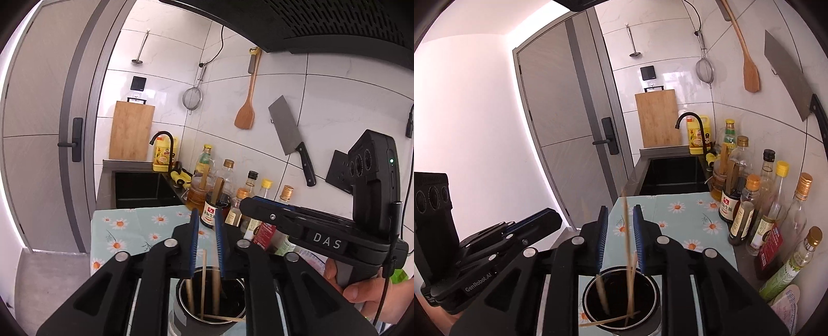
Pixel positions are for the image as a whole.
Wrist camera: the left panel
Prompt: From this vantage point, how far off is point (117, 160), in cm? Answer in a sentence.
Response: The range from the camera to point (117, 160) is 89.8 centimetres.

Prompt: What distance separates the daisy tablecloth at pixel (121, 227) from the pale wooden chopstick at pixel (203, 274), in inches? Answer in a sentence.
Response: Going straight from the daisy tablecloth at pixel (121, 227) to the pale wooden chopstick at pixel (203, 274) covers 14.7 inches.

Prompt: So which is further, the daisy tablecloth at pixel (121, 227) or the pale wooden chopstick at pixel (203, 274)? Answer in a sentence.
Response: Between the daisy tablecloth at pixel (121, 227) and the pale wooden chopstick at pixel (203, 274), the object deeper in the scene is the daisy tablecloth.

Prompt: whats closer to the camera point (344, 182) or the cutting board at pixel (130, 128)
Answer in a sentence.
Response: Between point (344, 182) and the cutting board at pixel (130, 128), the one closer to the camera is point (344, 182).

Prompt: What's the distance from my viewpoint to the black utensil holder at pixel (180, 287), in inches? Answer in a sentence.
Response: The estimated depth of the black utensil holder at pixel (180, 287) from the camera is 6.9 inches.

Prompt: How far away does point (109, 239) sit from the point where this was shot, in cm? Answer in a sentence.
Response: From where the picture was taken, point (109, 239) is about 38.7 centimetres away.

